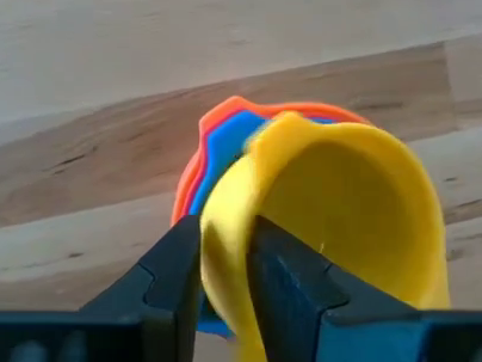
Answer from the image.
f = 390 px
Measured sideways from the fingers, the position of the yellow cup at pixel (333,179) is 0.035 meters right.
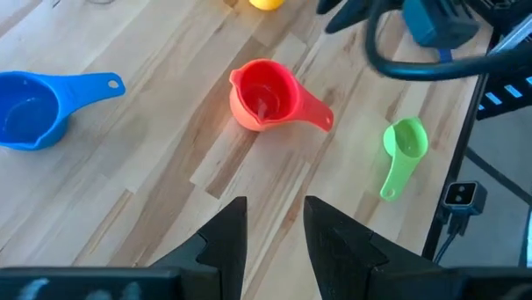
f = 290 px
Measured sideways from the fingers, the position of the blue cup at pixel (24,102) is 0.262 meters left.
